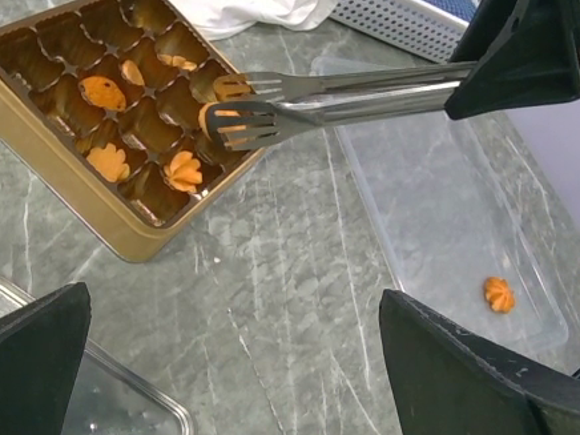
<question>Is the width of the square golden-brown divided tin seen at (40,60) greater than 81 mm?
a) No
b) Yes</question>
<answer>b)</answer>
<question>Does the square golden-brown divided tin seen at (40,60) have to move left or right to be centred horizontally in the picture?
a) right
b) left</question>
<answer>a)</answer>
